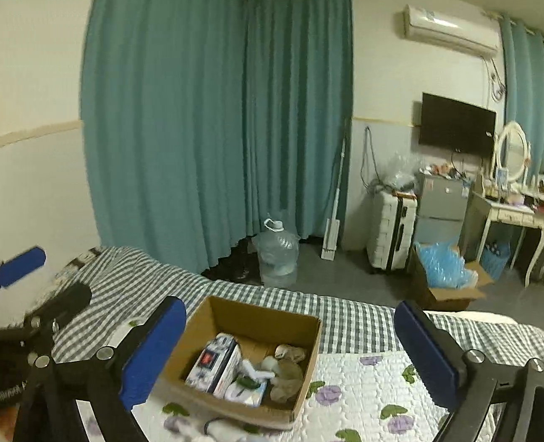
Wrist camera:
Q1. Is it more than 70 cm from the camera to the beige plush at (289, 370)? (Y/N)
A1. N

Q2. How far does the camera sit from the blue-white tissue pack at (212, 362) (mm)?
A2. Estimated at 357 mm.

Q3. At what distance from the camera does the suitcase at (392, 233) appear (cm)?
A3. It's roughly 166.1 cm from the lens.

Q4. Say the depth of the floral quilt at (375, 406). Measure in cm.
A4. Close to 32.8 cm.

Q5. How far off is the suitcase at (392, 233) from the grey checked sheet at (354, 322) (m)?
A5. It comes to 1.328 m.

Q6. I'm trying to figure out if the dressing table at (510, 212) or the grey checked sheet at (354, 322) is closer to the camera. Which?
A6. Closer: the grey checked sheet

